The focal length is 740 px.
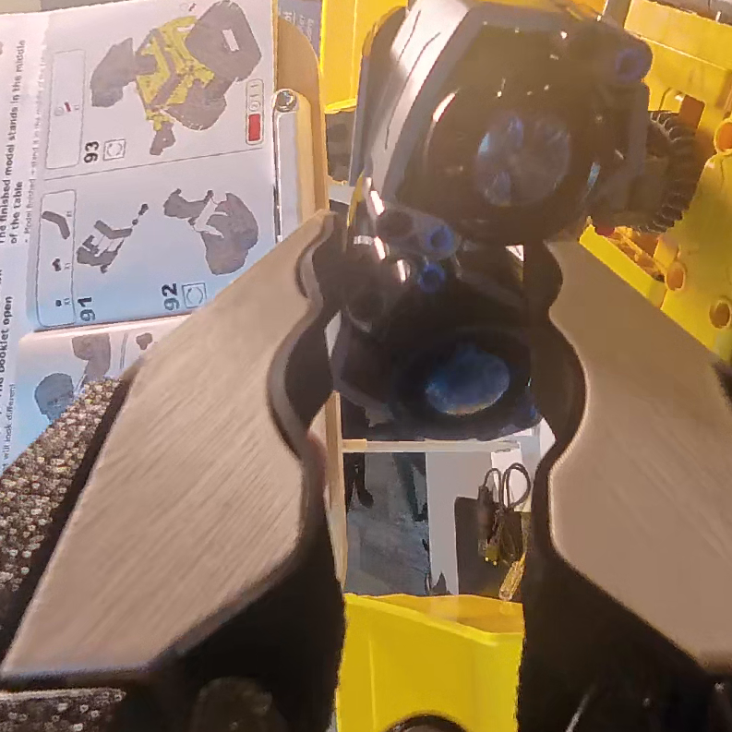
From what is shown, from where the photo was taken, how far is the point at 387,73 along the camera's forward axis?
12.9cm

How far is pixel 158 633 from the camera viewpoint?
2.74 inches

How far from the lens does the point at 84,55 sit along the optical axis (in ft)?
1.344

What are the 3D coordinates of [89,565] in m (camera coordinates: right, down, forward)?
(-0.026, 0.018, 0.076)

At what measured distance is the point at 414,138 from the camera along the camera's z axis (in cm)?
10.9

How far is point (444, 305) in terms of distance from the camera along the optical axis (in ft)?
0.402

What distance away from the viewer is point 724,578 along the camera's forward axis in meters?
0.069

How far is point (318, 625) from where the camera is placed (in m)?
0.076

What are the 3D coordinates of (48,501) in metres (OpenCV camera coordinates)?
(-0.032, 0.013, 0.083)

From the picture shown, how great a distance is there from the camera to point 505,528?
49.0 centimetres

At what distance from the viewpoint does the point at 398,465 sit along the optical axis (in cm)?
270.7
